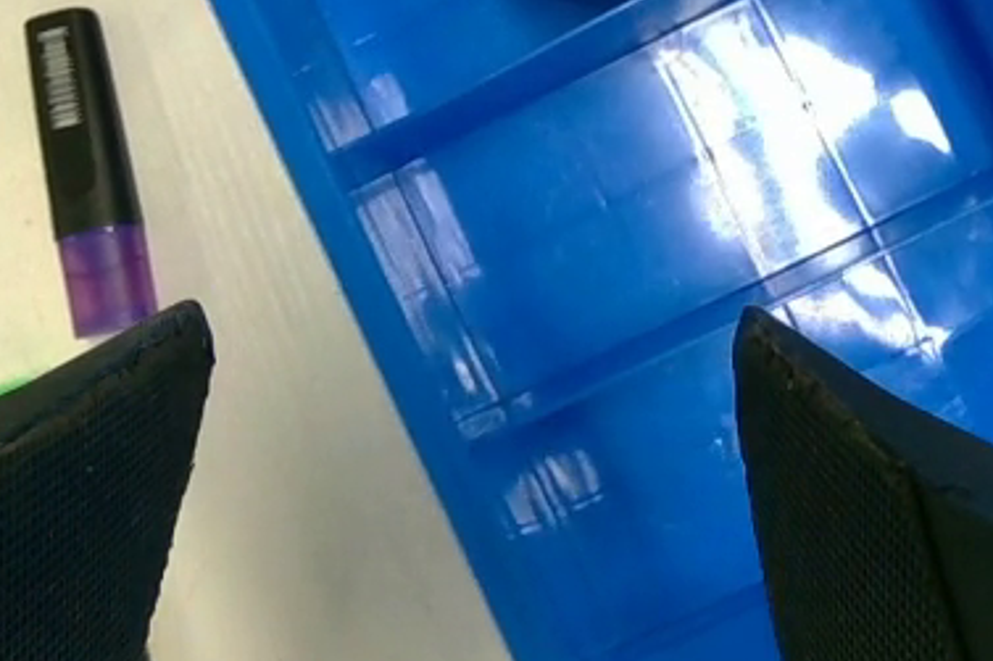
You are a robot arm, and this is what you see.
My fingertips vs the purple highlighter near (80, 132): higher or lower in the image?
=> lower
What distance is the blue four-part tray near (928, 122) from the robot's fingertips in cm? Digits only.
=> 21.0
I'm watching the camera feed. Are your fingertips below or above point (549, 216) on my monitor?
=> below
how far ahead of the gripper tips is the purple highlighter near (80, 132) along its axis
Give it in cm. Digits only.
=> 14.3
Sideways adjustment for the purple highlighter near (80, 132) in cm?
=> left 13.1
